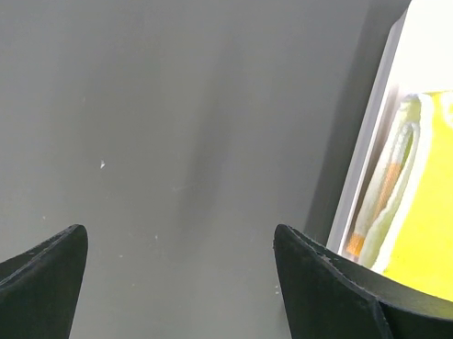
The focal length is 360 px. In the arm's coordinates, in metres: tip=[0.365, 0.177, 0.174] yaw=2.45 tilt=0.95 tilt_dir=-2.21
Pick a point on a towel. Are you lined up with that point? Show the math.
Towel: pixel (419, 224)
Going straight down, the gripper lands at: (194, 221)
Offset right in the picture ≈ 0.137 m
Offset up in the picture ≈ 0.002 m
Picture right, in the arm's axes = (cos(yaw), sin(yaw)) = (cos(2.45), sin(2.45)) = (-0.770, 0.638)
Picture up, in the arm's axes = (-sin(yaw), cos(yaw)) = (-0.638, -0.770)
Move = offset right × picture right + offset up × picture up = 0.137 × (-0.770, 0.638) + 0.002 × (-0.638, -0.770) = (-0.107, 0.086) m
Goal = tip + move = (0.365, 0.177) + (-0.107, 0.086) = (0.258, 0.263) m
Distance to move = √((-0.107)² + 0.086²) = 0.137 m
Lined up (within 0.02 m)? 0.137 ≥ 0.02, so no
